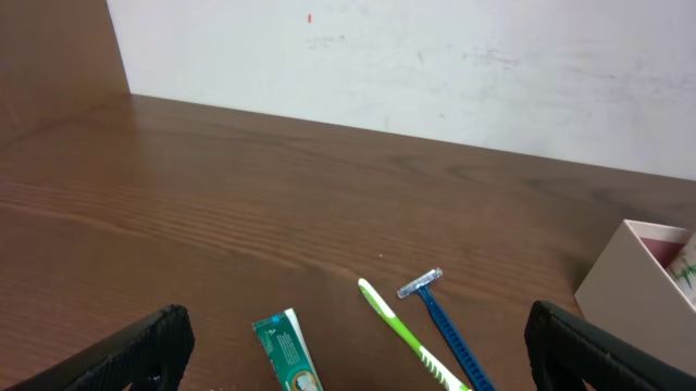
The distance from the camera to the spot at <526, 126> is 56 cm.
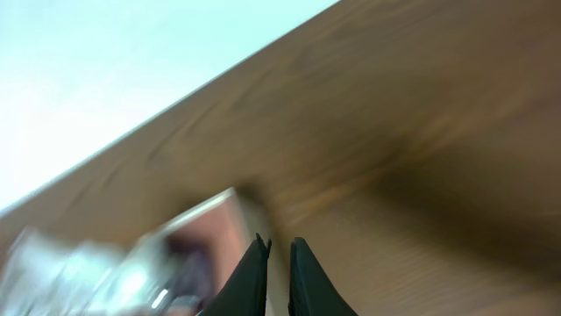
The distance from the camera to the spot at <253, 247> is 8 cm.
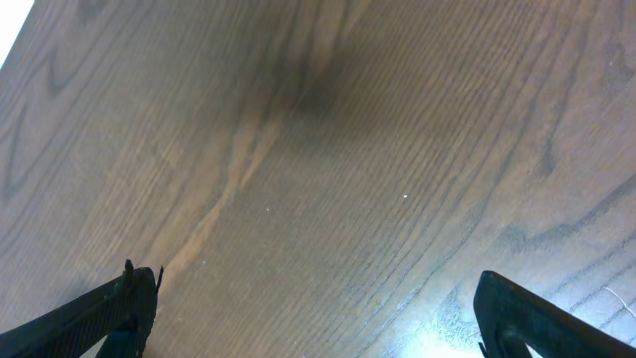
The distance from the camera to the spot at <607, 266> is 21 cm.
